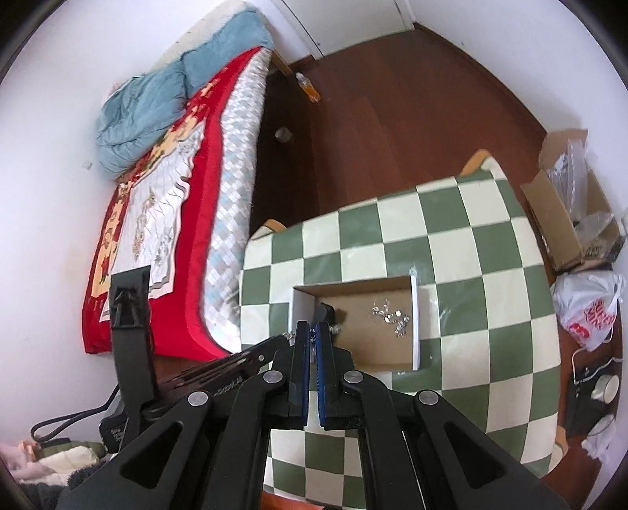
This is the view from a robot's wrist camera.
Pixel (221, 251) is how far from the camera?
0.567 meters.
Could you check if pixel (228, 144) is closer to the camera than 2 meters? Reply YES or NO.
YES.
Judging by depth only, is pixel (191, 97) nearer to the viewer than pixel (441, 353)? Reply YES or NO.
NO.
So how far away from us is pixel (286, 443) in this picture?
0.362 meters.
